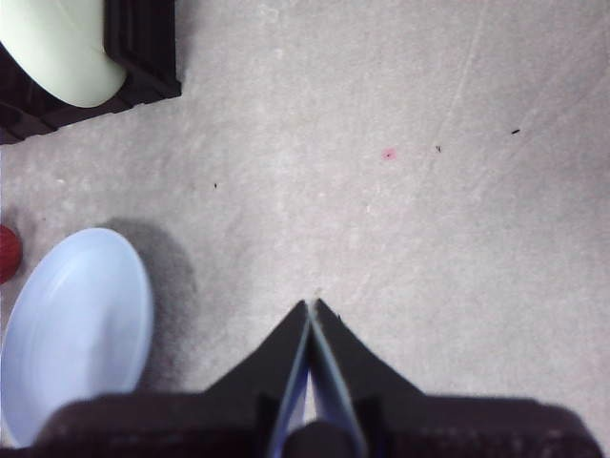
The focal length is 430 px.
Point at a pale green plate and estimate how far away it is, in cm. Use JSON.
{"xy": [57, 49], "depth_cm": 30.7}
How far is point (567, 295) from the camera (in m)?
0.281
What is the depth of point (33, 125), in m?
0.460
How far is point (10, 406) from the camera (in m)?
0.379
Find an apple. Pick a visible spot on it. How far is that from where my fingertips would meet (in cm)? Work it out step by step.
Where the fingertips would meet: at (312, 310), depth ≈ 13.4 cm
Apple: at (8, 252), depth ≈ 44.5 cm
Ahead = object depth − fingertip depth = 44.5 − 13.4 = 31.1 cm
Right of the fingertips ≈ -31.4 cm
Down from the fingertips ≈ 0.0 cm
Straight-line distance = √(ahead² + right² + down²) = √(31.1² + (-31.4)² + 0.0²) = 44.2 cm
